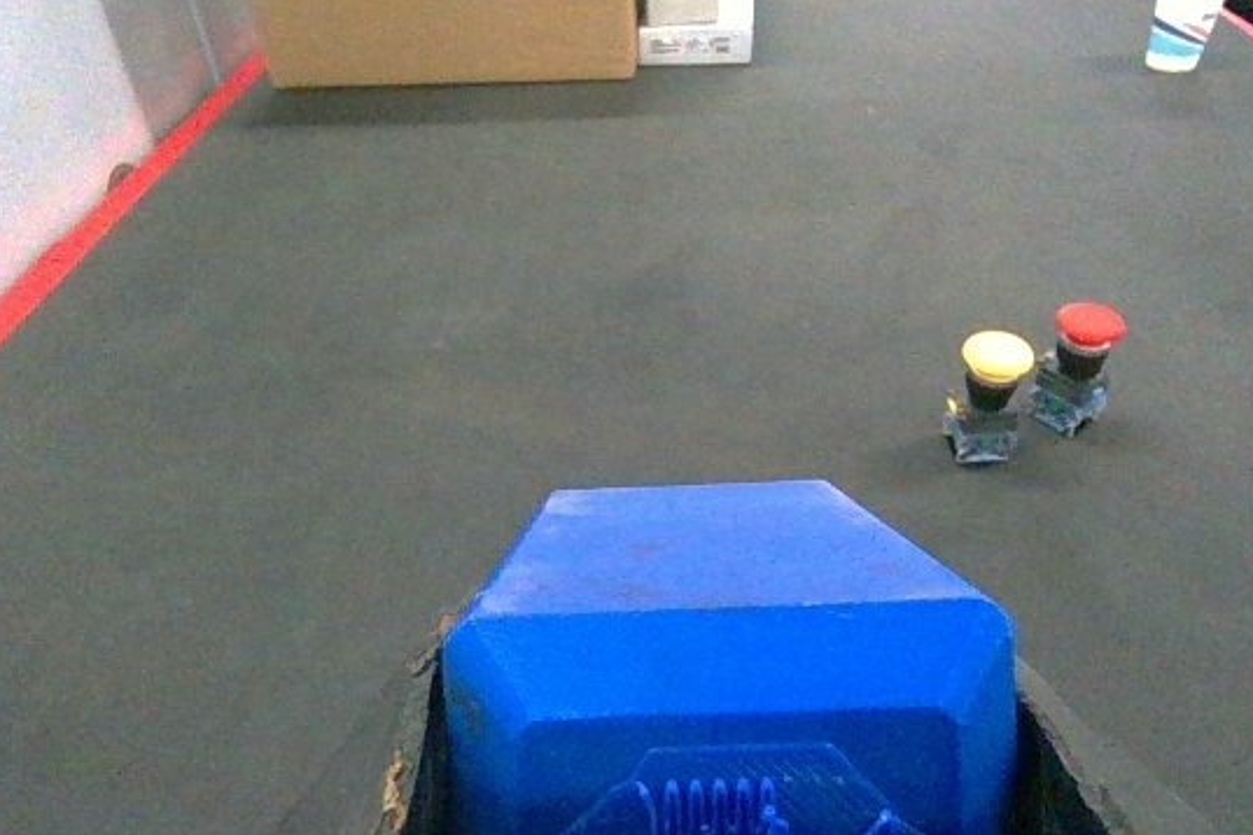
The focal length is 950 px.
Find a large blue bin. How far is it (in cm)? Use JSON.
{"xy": [696, 670], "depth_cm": 7.1}
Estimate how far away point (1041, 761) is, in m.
0.07
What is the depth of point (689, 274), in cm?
79.5
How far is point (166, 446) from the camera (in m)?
0.66
